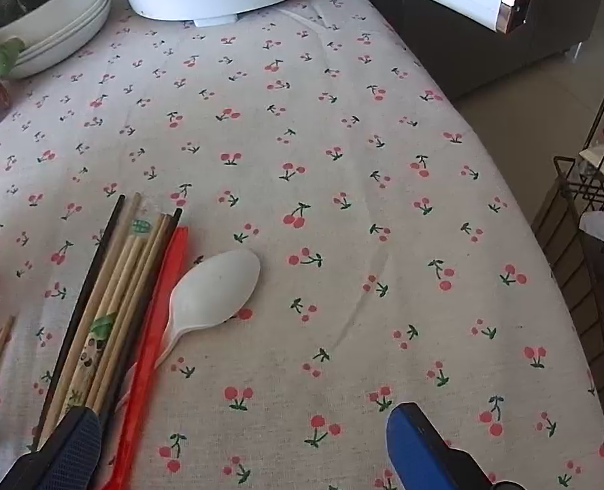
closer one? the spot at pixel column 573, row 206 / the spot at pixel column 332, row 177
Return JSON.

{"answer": "spot at pixel column 332, row 177"}

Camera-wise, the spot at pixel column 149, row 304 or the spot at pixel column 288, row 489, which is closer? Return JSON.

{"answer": "spot at pixel column 288, row 489"}

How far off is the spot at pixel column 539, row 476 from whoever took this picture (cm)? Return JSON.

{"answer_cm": 15.1}

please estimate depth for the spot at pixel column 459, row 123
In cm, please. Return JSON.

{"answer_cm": 27.8}

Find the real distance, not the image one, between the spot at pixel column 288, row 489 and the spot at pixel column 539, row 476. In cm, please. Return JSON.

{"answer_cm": 11.9}

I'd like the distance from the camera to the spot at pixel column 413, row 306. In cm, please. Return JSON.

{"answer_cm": 20.4}

